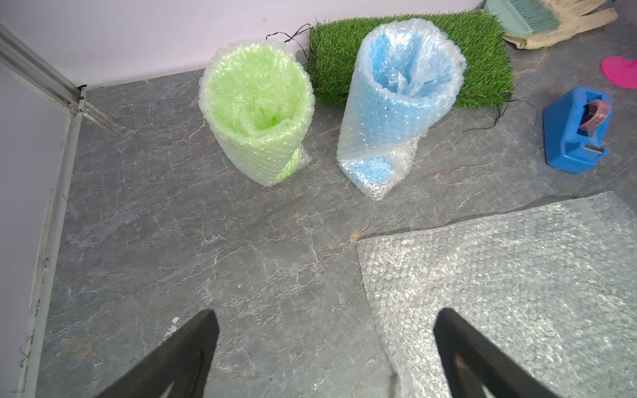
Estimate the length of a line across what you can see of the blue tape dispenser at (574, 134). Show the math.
Physical span ≈ 12.4 cm
Edge pixels: (570, 172), (581, 86)
Span in the image = √((581 − 570)² + (172 − 86)²) = 87 px
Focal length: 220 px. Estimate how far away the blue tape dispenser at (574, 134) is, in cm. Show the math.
Depth = focal length × physical span / span in the image = 220 × 12.4 / 87 = 31.4 cm
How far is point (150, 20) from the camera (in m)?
0.385
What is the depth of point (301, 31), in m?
0.444
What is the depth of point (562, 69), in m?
0.418
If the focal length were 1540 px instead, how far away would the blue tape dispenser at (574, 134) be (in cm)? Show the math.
Depth = focal length × physical span / span in the image = 1540 × 12.4 / 87 = 219.5 cm
